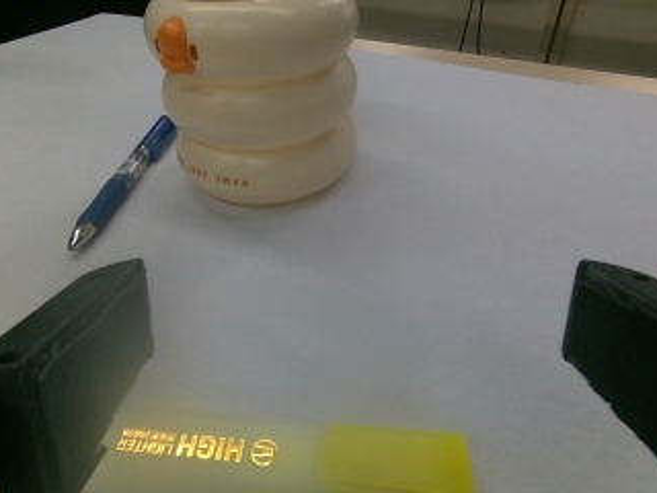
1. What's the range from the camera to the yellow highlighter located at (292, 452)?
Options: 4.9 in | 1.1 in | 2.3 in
4.9 in
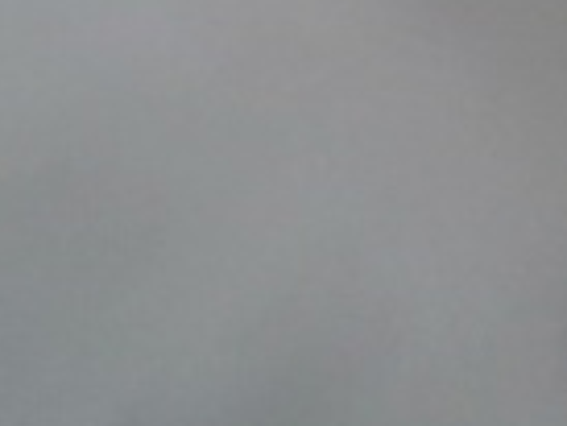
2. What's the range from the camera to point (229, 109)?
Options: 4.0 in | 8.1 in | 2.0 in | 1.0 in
8.1 in
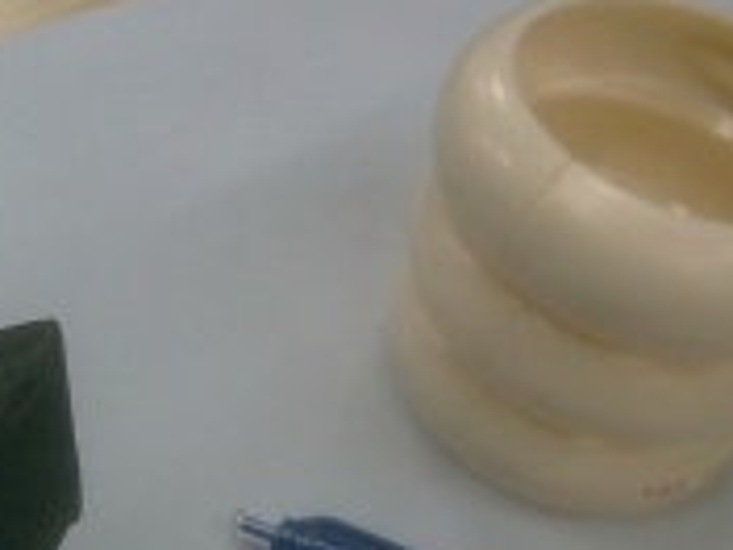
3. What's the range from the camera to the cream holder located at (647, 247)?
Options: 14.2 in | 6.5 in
6.5 in
